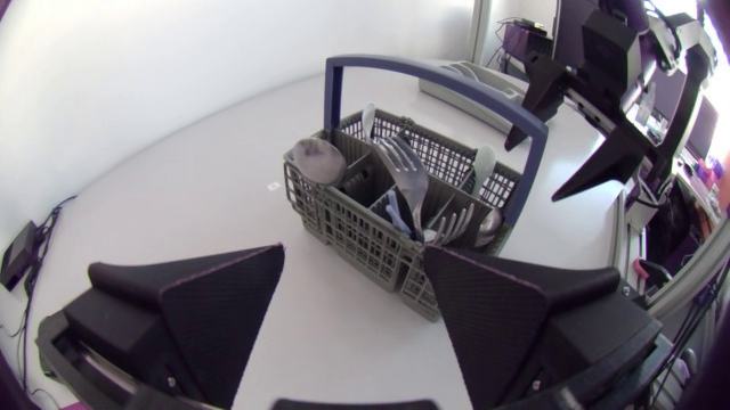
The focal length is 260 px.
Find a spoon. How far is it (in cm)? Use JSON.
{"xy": [321, 161], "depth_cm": 23.3}
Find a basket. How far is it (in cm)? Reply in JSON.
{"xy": [340, 210], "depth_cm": 24.3}
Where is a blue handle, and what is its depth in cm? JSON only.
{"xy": [435, 74], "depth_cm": 17.0}
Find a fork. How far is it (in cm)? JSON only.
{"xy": [402, 161], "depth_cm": 21.3}
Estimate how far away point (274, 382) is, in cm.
19.4
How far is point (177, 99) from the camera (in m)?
0.522
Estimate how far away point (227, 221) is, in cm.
34.8
